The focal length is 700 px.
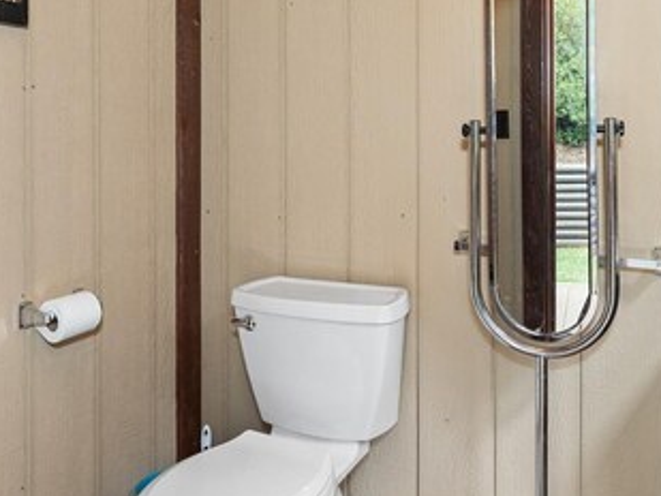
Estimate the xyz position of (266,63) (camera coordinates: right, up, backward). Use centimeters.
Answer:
(-18, 52, -193)

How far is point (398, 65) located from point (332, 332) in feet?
2.25

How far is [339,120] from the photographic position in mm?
1845

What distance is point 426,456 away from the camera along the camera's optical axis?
186 cm

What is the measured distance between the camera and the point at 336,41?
1.81 meters

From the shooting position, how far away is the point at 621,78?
1502mm

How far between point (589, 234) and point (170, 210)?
1139mm

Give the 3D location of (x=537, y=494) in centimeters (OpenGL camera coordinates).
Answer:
(45, -52, -158)

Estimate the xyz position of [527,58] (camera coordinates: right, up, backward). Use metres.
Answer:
(0.46, 0.44, -1.56)

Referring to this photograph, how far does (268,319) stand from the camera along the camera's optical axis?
1781 mm

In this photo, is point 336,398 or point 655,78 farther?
point 336,398

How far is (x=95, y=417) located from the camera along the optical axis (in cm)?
185

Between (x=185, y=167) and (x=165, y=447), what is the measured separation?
793 millimetres

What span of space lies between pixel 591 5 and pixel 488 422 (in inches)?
40.2

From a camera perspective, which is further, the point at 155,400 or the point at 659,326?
the point at 155,400

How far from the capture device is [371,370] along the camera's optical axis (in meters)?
1.72

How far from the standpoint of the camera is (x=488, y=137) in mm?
1637

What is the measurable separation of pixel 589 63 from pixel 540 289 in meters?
0.53

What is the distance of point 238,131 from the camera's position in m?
2.00

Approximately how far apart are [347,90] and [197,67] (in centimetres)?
50
